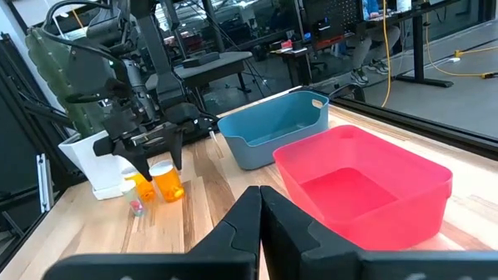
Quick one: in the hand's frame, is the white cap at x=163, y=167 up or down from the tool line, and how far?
down by 0.142 metres
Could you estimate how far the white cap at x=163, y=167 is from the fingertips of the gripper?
~0.402 metres
